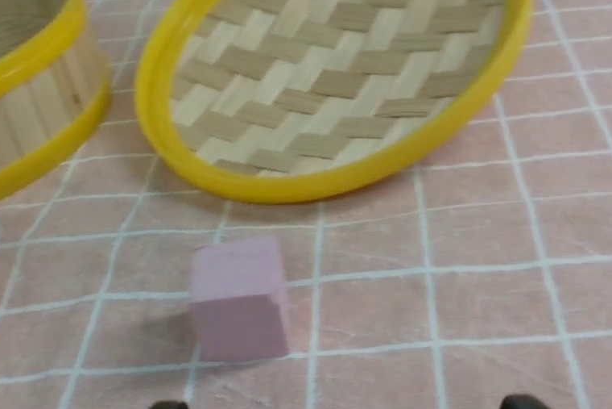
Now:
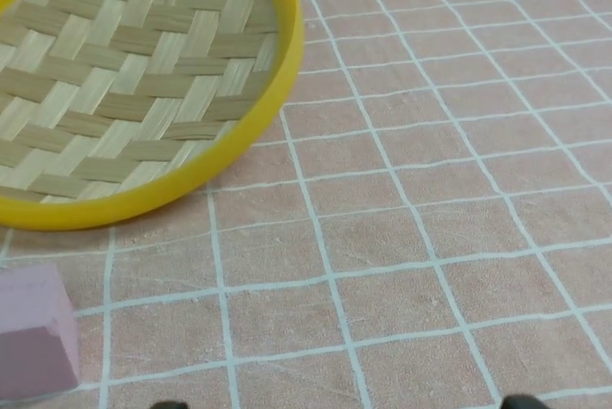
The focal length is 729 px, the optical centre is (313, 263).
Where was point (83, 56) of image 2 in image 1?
[302, 33]
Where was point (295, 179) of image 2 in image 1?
[507, 159]
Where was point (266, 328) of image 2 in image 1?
[473, 312]
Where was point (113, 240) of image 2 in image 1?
[321, 215]
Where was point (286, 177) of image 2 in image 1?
[498, 157]
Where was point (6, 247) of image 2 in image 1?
[225, 217]
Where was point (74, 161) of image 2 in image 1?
[289, 137]
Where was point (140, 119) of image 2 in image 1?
[353, 96]
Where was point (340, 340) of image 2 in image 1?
[553, 330]
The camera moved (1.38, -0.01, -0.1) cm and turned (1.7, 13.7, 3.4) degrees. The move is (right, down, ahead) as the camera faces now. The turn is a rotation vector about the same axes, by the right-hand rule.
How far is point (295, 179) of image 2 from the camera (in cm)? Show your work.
Same point in image 1: (507, 159)
Lens distortion: small
Corrected for the turn = (507, 159) rotated by (-1.7, -13.7, -3.4) degrees = (322, 178)
Shift in x = 322 − 295 = 27 px
Pixels from centre = 322 − 313 = 9 px
Depth = (focal length × move right − pixels from centre × move ahead) ÷ shift = (729 × 1.38 − 9 × (-0.1)) ÷ 27 = (1006.02 − (-0.9)) ÷ 27 = 1006.92 ÷ 27 = 37.3 cm
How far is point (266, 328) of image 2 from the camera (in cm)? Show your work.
Same point in image 1: (473, 312)
Lens distortion: small
Corrected for the turn = (473, 312) rotated by (-1.7, -13.7, -3.4) degrees = (300, 328)
Shift in x = 300 − 266 = 34 px
Pixels from centre = 300 − 313 = -13 px
Depth = (focal length × move right − pixels from centre × move ahead) ÷ shift = (729 × 1.38 − (-13) × (-0.1)) ÷ 34 = (1006.02 − 1.3) ÷ 34 = 1004.72 ÷ 34 = 29.6 cm
